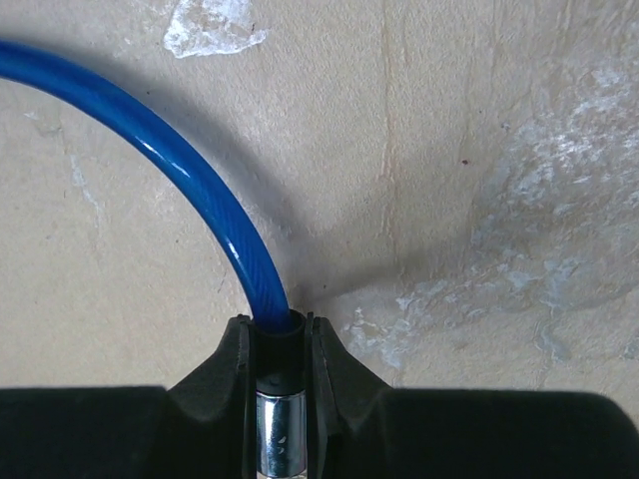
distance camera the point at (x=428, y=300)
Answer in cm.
15.6 cm.
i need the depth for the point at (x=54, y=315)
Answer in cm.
19.9 cm.
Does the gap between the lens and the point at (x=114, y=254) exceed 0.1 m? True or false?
True.
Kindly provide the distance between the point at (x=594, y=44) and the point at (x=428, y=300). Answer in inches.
3.5 in.
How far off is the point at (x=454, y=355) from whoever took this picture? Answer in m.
0.164 m.
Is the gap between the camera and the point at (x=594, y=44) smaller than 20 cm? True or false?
True.
